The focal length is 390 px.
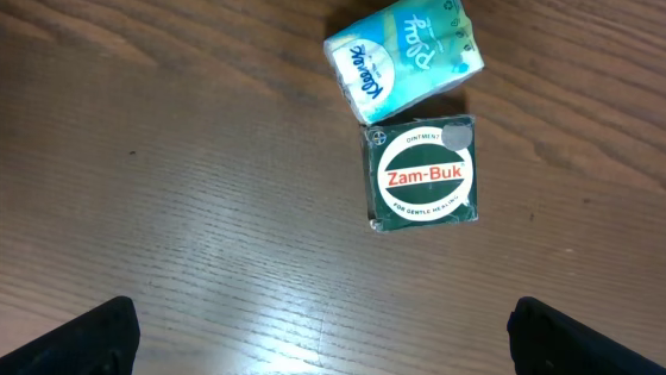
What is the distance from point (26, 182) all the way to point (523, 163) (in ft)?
1.036

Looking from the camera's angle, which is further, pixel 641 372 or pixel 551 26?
pixel 551 26

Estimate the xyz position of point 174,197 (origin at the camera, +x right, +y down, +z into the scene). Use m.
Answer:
(-0.101, 0.006, 0.241)

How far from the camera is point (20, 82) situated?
221 mm

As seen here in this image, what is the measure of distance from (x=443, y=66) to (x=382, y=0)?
0.190ft

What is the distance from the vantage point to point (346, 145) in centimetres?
24.3

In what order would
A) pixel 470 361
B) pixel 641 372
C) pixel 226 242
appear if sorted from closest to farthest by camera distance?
pixel 641 372
pixel 226 242
pixel 470 361

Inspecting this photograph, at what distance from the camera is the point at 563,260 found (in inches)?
10.57

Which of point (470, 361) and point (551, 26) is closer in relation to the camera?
point (551, 26)

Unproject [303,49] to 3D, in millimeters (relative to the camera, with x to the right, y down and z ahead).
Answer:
(-18, -82, 229)

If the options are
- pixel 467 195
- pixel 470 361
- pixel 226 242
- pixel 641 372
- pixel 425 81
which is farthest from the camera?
pixel 470 361

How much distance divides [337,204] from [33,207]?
0.631 ft

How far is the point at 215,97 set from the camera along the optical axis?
0.231 metres

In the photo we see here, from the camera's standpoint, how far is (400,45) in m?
0.202

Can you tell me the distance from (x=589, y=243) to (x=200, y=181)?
0.263 metres

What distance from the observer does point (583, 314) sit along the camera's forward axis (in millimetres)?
278

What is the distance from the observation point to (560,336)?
77 mm

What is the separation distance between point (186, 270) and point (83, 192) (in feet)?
0.265

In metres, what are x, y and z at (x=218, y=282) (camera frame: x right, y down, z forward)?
(-0.076, 0.063, 0.254)

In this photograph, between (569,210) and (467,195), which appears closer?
(467,195)

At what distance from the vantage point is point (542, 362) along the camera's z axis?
82mm

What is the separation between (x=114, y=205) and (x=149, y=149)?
0.141ft

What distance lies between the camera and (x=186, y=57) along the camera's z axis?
0.225 m
